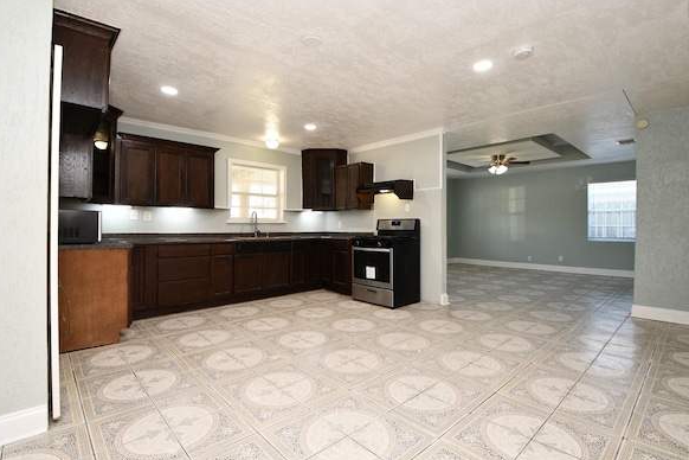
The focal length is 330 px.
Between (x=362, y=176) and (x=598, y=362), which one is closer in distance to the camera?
(x=598, y=362)

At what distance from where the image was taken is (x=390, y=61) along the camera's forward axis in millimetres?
2694

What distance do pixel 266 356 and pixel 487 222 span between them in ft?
26.3

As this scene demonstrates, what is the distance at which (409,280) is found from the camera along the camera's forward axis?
4623mm

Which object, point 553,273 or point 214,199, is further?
point 553,273

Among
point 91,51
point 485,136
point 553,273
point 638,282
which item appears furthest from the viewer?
point 553,273

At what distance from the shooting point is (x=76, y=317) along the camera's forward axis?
9.37ft

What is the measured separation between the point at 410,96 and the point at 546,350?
2.76 meters

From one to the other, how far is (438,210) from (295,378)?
10.5ft

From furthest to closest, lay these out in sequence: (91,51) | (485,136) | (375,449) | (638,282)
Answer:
(485,136), (638,282), (91,51), (375,449)

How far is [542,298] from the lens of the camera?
5025 mm

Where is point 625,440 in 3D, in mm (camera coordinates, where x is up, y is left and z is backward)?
(-1072, -1438, -1693)

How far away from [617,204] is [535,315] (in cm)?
510

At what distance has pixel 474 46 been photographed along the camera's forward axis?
2.47 meters

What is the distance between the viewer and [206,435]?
173cm

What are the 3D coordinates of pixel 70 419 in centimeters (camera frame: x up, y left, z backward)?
(-104, 152, -186)

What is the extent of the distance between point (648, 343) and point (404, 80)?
3.39 meters

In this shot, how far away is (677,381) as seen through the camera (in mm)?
2333

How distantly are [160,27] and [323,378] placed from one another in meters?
2.70

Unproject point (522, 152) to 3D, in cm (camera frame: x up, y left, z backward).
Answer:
(154, -352, -645)

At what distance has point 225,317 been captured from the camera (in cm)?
395

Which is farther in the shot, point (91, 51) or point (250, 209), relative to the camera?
point (250, 209)

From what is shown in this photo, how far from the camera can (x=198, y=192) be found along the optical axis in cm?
472
